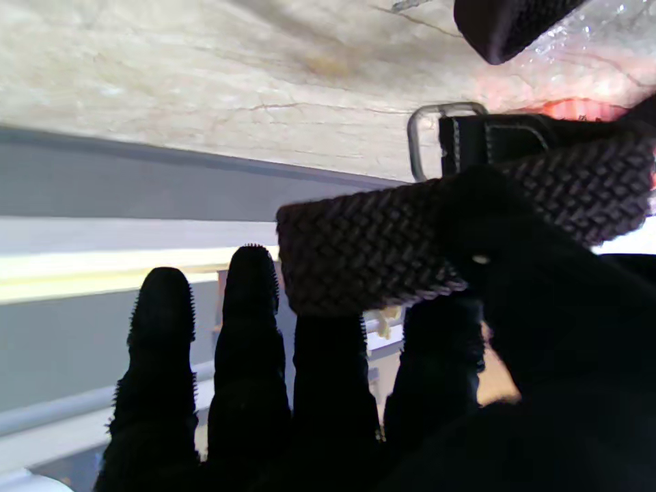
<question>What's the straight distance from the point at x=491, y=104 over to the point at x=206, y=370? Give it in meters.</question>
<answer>around 0.389 meters</answer>
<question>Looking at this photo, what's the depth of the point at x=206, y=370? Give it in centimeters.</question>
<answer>around 39.1 centimeters</answer>
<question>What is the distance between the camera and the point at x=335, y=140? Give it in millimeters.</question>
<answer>around 432 millimeters</answer>
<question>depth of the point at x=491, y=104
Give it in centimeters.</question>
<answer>around 35.5 centimeters</answer>
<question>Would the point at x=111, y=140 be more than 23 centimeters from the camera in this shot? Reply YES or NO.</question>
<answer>YES</answer>
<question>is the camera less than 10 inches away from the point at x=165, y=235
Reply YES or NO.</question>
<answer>NO</answer>
